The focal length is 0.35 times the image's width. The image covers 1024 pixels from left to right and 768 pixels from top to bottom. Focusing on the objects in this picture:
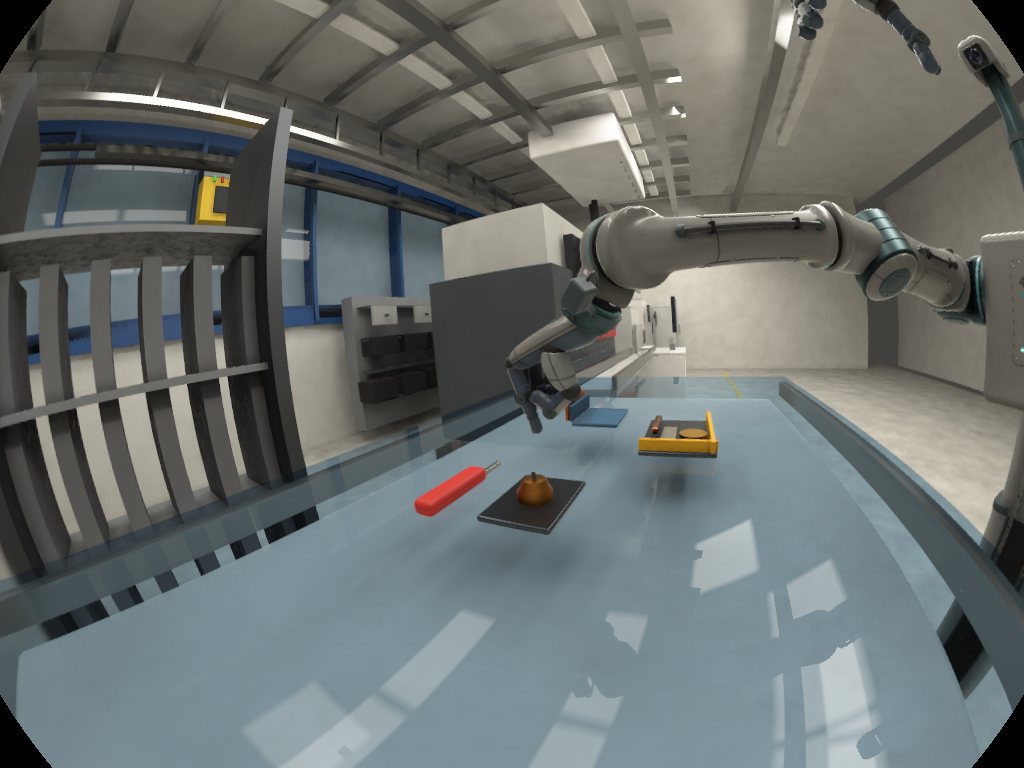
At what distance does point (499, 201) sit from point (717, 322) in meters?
5.607

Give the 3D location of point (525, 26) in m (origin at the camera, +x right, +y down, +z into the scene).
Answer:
(0.126, -3.344, 2.193)

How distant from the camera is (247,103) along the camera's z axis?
93.17 inches

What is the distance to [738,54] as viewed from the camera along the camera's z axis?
6.993ft

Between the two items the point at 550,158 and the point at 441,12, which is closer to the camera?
the point at 441,12

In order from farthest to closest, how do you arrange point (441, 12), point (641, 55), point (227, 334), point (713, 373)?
point (713, 373)
point (641, 55)
point (441, 12)
point (227, 334)

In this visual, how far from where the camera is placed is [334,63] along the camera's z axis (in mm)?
2279

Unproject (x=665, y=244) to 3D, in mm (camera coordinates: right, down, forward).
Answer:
(136, -123, 283)

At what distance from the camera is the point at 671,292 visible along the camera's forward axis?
24.790 feet

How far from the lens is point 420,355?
14.841ft

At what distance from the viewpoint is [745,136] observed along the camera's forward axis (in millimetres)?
3864

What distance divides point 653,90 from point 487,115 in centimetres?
203.7

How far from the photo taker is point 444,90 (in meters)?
2.970

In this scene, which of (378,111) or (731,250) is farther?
(378,111)

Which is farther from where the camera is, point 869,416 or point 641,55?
point 869,416

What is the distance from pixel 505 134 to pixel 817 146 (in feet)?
17.055

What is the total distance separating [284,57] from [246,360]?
3.201m

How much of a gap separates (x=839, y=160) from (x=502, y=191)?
21.277 ft

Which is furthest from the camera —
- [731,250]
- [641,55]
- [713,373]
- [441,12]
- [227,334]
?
[713,373]

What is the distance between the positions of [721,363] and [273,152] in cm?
851.9

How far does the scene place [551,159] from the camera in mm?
4090

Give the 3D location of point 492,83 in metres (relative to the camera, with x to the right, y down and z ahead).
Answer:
(-0.192, -2.956, 2.688)

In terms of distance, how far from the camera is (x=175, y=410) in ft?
7.235
